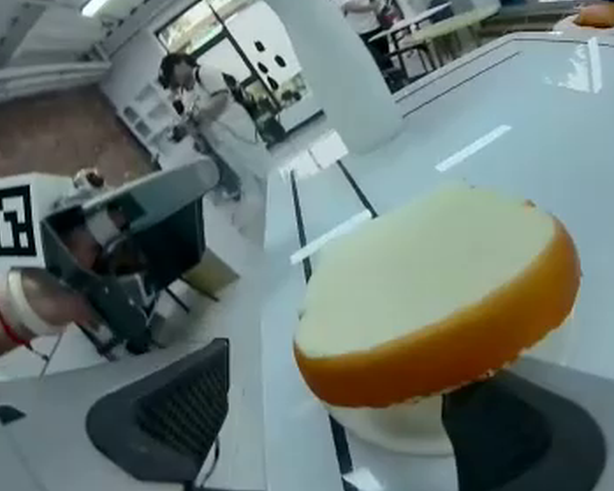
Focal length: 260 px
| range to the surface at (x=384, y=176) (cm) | 27 |
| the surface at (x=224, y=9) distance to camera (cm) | 300 |
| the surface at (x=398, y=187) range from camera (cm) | 24 |
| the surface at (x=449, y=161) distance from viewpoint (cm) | 22 |
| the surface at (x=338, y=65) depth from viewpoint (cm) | 26 |
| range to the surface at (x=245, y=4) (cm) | 303 |
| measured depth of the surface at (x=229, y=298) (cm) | 186 |
